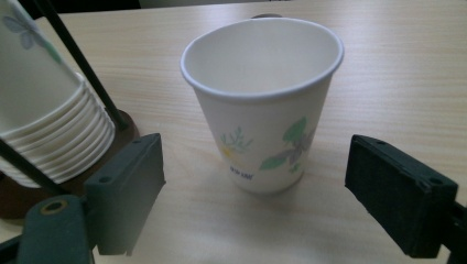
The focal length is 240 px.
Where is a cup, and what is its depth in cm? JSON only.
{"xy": [258, 66], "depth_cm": 14.2}
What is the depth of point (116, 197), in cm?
6.5
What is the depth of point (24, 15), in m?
0.13
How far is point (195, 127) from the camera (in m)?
0.19
